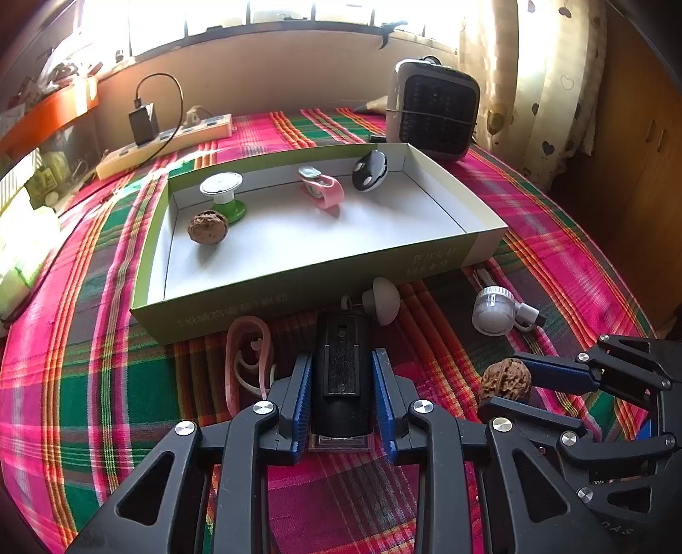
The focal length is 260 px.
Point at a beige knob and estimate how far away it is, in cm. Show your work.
Pixel: (382, 298)
Endpoints: (368, 289), (397, 313)
Size in pixels = sqrt((397 - 368)^2 + (313 - 289)^2) = 38 px
True size ≈ 2.0 cm
Distance = focal length * true size / size in pixels = 260 * 2.0 / 38 = 13.7 cm
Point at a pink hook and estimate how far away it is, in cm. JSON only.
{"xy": [249, 362], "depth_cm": 12.3}
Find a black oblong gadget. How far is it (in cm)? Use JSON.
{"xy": [341, 375], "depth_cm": 10.5}
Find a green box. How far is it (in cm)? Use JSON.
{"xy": [299, 277], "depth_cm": 12.3}
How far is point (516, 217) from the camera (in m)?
0.242
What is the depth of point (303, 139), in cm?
32.4
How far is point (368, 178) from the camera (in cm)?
21.9
